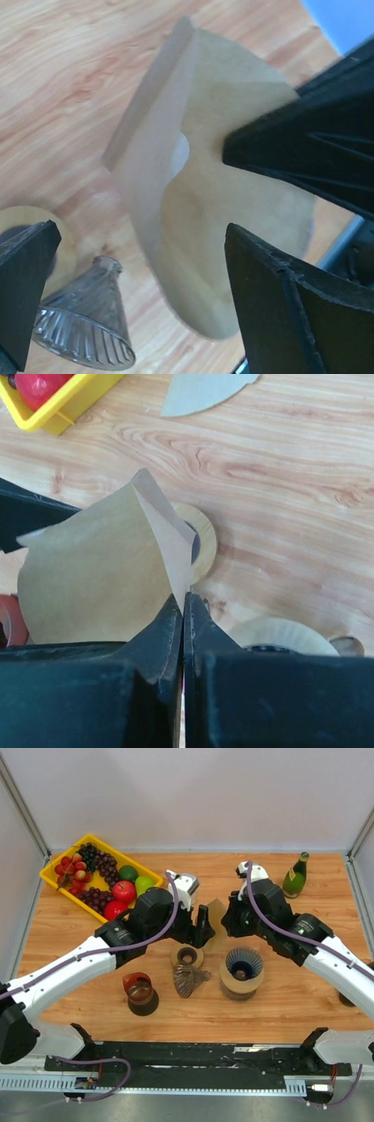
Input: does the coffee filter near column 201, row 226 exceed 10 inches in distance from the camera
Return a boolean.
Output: false
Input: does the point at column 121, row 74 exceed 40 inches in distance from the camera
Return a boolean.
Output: false
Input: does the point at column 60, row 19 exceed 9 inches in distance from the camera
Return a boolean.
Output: true
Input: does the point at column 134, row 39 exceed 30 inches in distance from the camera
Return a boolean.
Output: false
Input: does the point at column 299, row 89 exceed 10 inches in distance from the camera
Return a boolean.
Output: false
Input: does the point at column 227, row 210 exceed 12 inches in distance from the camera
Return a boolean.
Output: false
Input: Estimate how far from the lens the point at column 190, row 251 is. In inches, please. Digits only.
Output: 5.6
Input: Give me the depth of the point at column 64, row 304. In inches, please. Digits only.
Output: 10.2
